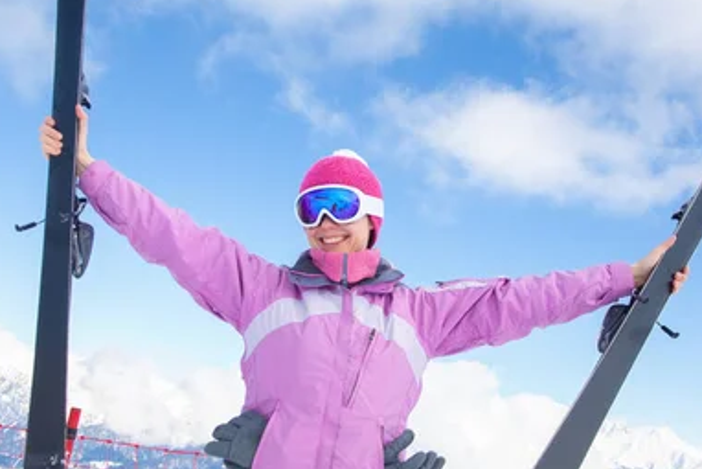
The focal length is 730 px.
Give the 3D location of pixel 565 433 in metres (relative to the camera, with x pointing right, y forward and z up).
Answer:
(0.82, 2.83, -0.76)

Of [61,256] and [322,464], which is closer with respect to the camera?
[322,464]

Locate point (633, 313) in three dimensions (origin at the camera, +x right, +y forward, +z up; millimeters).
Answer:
(1121, 2903, -314)

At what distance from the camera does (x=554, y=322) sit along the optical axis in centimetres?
264

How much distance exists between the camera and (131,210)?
8.05 ft

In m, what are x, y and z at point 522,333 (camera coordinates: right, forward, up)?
(0.62, 2.65, -0.36)

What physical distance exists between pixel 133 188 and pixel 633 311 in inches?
77.1

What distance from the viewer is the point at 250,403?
238 centimetres

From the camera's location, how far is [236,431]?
2.27 meters

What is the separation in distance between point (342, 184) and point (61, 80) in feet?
3.65

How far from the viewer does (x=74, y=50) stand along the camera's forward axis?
109 inches

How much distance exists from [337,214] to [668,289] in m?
1.39

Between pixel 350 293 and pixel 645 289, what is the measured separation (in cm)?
122

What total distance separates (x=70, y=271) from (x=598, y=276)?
195 cm

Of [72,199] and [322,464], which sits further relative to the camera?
[72,199]

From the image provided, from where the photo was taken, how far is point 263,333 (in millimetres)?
2438

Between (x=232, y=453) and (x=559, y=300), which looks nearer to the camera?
(x=232, y=453)

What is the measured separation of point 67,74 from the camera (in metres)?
2.73

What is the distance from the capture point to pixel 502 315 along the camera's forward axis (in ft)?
8.56

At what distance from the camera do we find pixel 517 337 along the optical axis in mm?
2639

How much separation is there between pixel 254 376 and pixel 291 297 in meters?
0.28
